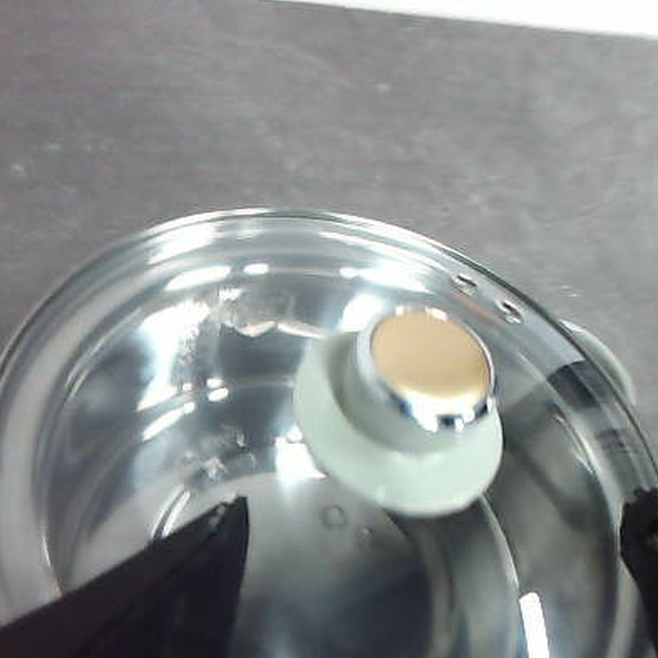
Prompt: Depth to the lid, please.
(A) 7.5 inches
(B) 21.1 inches
(C) 4.4 inches
(D) 12.5 inches
Response: D

Prompt: In this image, is the knob narrower than 2.9 inches?
(A) No
(B) Yes
Response: B

Prompt: What's the distance to the knob from the camera position?
(A) 8.6 inches
(B) 33.5 inches
(C) 17.0 inches
Response: A

